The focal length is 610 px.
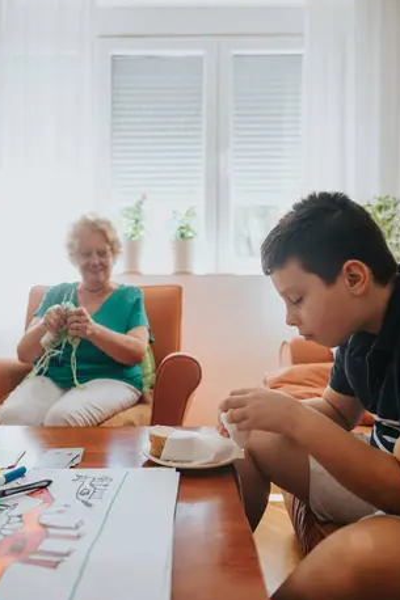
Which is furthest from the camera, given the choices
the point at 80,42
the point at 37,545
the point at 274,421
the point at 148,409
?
the point at 80,42

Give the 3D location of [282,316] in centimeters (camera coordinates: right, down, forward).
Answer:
(42, 8, 308)

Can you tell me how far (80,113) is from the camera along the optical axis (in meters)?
3.01

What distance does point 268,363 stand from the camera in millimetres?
3088

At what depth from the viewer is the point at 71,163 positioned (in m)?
3.02

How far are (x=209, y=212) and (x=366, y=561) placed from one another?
261cm

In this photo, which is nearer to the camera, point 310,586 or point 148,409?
point 310,586

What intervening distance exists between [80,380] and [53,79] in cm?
166

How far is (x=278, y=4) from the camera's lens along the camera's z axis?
321 centimetres

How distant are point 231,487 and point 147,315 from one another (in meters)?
1.60

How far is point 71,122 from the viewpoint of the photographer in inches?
119

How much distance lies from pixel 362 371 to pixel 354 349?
0.04 meters

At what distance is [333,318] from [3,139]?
2.49 m

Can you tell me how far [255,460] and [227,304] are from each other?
192 cm

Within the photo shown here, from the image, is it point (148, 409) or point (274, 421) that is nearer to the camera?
point (274, 421)

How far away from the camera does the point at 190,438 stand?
1.11 m

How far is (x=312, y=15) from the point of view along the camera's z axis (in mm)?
3026

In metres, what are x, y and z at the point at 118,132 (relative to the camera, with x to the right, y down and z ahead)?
(-0.44, -0.90, 3.26)

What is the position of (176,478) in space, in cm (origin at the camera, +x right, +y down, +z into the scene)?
(-4, 30, 102)

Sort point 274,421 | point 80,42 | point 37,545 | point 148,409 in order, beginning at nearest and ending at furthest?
point 37,545 < point 274,421 < point 148,409 < point 80,42

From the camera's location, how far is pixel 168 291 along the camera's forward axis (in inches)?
103

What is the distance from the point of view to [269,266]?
3.49 ft

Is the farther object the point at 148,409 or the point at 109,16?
the point at 109,16
